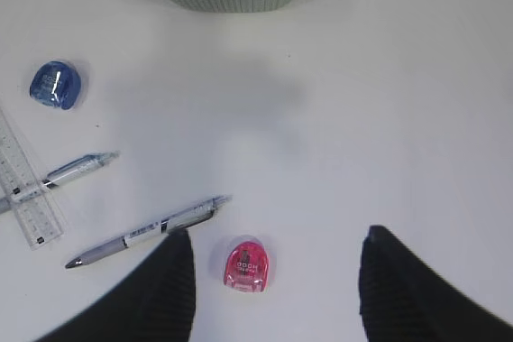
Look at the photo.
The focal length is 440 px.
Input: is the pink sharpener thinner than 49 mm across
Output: yep
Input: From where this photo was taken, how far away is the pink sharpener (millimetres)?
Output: Measured from the camera, the pink sharpener is 378 mm away.
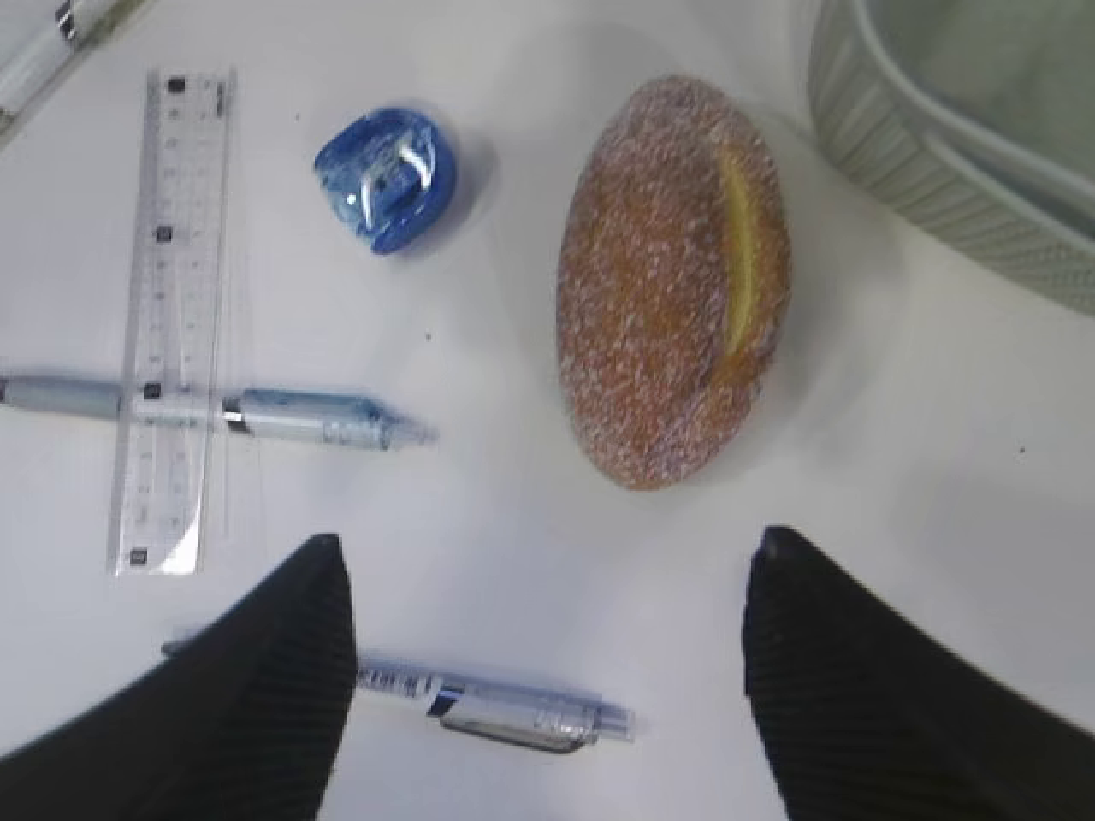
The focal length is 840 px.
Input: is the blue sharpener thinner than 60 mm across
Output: yep
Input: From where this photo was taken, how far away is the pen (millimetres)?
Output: Measured from the camera, the pen is 268 mm away.
